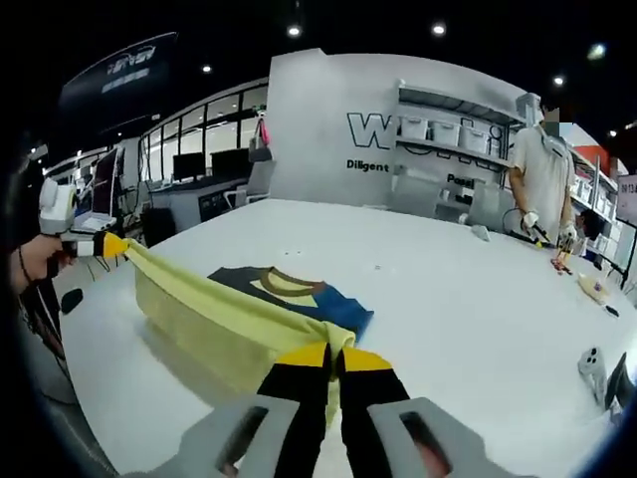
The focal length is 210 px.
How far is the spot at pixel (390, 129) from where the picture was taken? 220.1 centimetres
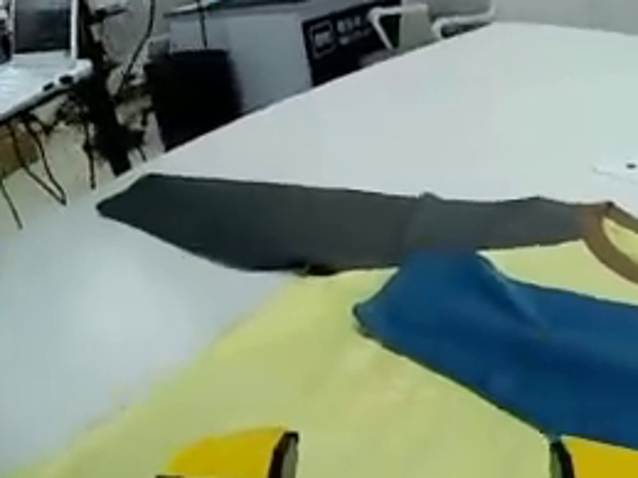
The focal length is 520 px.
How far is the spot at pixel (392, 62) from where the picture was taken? 81.1 centimetres
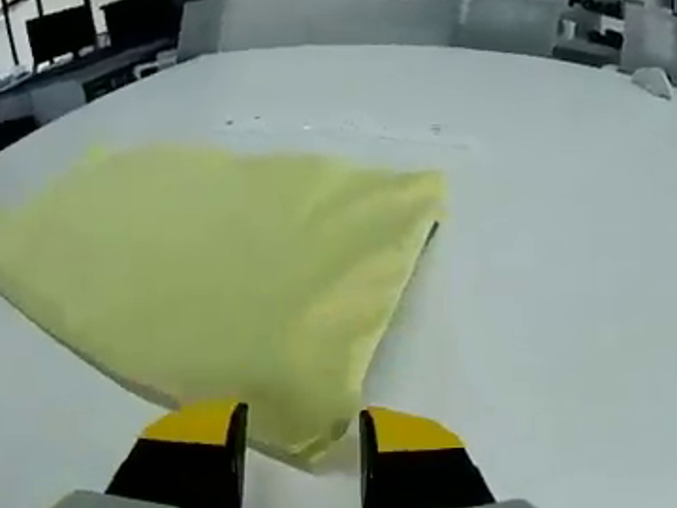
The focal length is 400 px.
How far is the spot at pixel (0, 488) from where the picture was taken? 9.7 centimetres
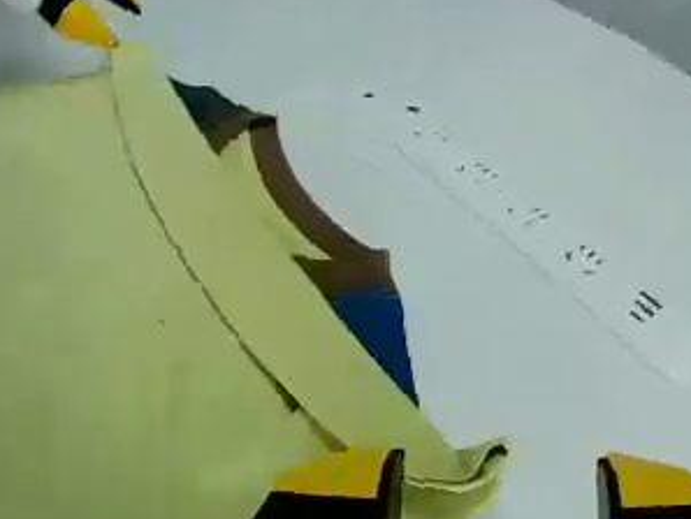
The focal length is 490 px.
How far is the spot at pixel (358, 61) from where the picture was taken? 37.9 centimetres
